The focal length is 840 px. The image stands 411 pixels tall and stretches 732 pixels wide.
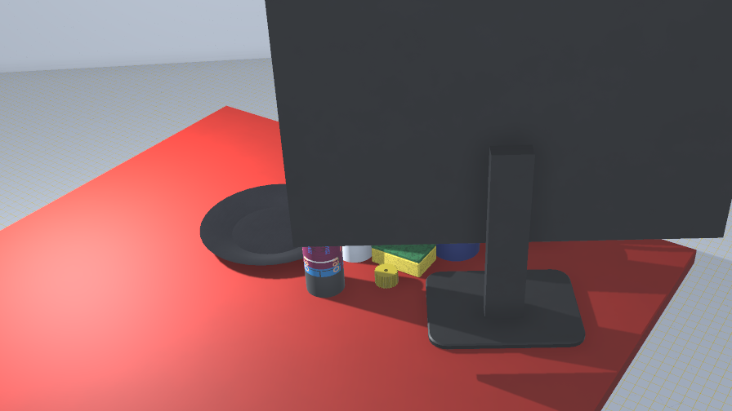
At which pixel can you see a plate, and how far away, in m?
(252, 227), 1.447 m

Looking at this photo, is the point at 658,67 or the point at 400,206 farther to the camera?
the point at 400,206

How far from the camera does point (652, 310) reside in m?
1.224

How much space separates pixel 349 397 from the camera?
3.631 ft

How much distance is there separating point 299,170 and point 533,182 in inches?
12.27

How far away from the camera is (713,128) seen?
3.495 feet

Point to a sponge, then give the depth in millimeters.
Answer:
(406, 257), 1305 millimeters

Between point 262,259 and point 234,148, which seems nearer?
point 262,259

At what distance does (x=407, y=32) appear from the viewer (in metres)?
1.007

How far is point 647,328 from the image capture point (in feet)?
3.934

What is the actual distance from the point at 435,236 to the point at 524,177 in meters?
0.158

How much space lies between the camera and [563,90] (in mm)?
1042

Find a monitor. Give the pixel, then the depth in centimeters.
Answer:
[503, 139], 108.2 centimeters

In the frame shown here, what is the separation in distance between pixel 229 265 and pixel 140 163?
1.365 feet

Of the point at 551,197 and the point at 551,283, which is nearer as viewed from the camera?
the point at 551,197

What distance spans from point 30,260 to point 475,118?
0.802 meters

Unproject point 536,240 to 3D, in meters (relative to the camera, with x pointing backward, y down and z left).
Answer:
(-1.167, 0.049, -0.236)

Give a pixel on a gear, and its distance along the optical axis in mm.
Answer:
(386, 276), 1286 mm

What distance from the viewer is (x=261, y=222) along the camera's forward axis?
1.460m

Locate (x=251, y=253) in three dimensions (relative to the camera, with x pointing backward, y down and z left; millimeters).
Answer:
(-1382, 79, 189)

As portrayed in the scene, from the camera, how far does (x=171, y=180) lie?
1.603 m
